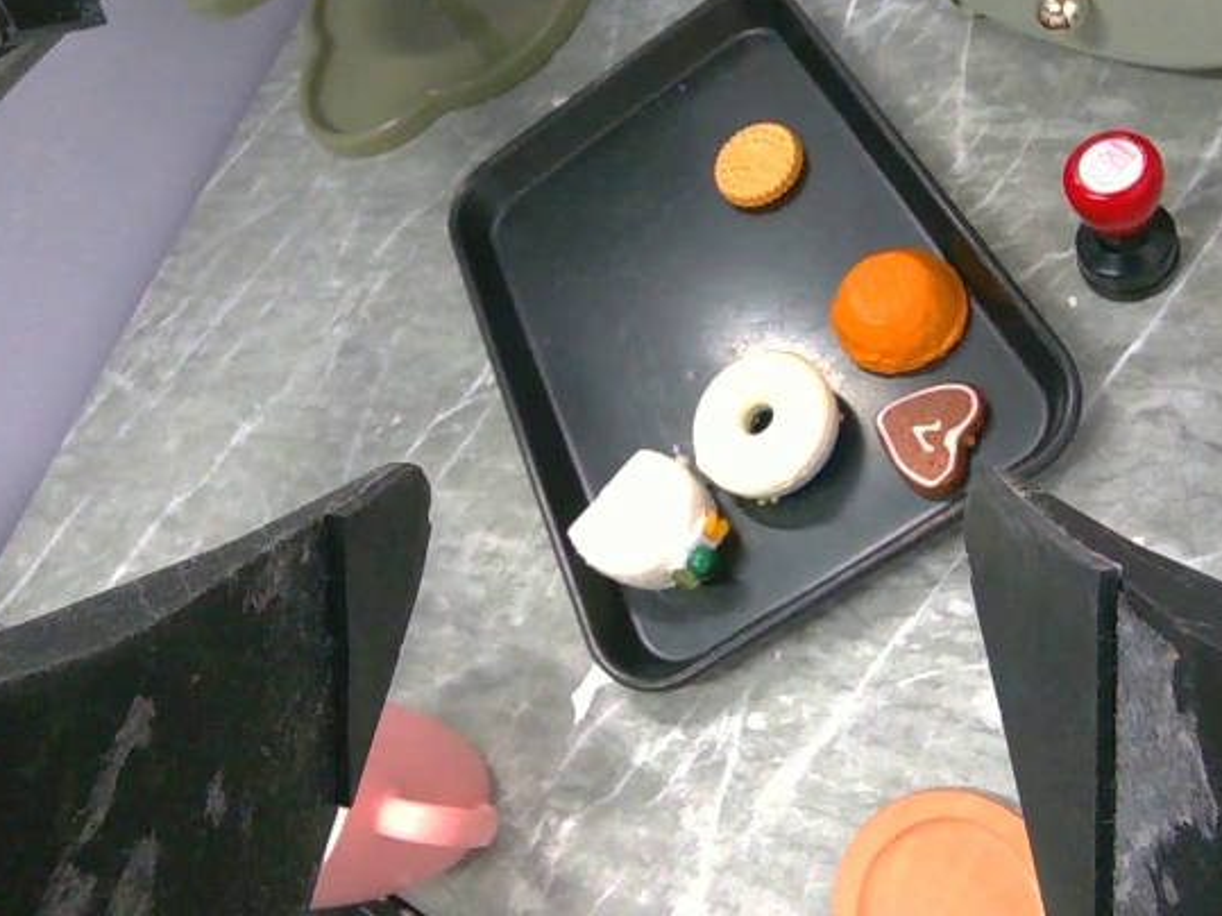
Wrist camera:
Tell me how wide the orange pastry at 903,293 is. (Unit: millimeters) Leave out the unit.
59
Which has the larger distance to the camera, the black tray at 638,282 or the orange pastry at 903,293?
black tray
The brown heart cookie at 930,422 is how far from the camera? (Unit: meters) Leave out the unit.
0.424
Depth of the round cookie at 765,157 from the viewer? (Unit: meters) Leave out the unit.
0.519
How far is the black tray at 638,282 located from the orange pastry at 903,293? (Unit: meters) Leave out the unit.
0.162
